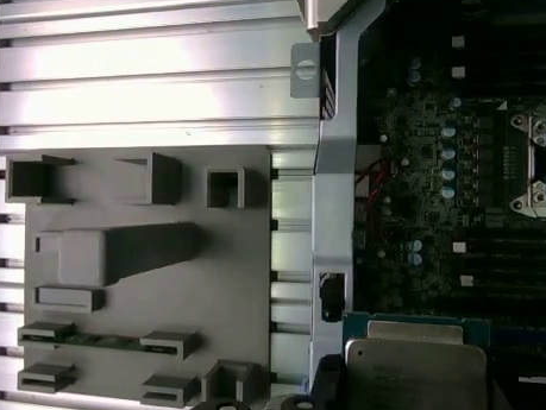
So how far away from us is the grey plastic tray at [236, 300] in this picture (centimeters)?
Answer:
The camera is 36.6 cm from the grey plastic tray at [236, 300].
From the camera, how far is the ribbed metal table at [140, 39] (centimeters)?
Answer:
Looks like 39.1 cm.
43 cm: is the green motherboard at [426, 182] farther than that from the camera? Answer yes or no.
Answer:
no
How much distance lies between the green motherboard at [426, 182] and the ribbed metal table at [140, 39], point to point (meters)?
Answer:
It comes to 0.257 m.
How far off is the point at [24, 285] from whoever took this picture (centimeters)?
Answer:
About 41.8 cm from the camera.
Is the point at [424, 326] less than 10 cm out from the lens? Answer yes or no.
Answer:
no
